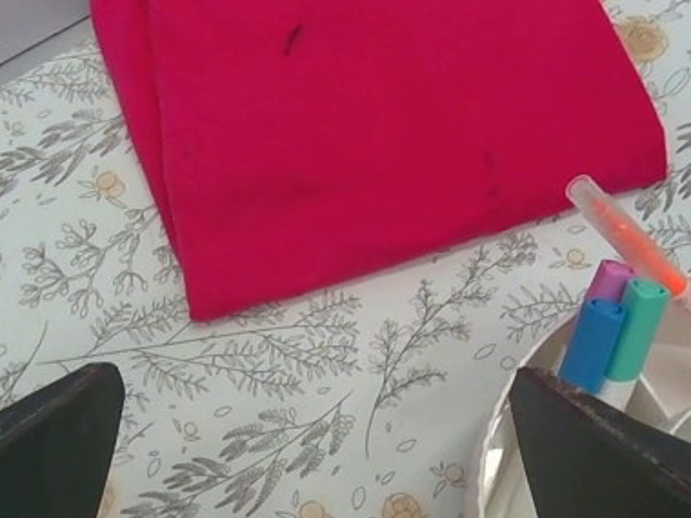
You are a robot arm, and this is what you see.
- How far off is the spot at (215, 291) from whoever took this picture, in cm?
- roughly 33.2 centimetres
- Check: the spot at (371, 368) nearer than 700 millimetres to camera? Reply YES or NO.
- YES
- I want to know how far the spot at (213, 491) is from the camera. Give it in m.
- roughly 0.309 metres
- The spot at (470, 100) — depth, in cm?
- roughly 35.7 centimetres
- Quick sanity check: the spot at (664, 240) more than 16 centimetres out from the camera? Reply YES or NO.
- YES
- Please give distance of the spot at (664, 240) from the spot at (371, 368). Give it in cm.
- roughly 15.2 centimetres
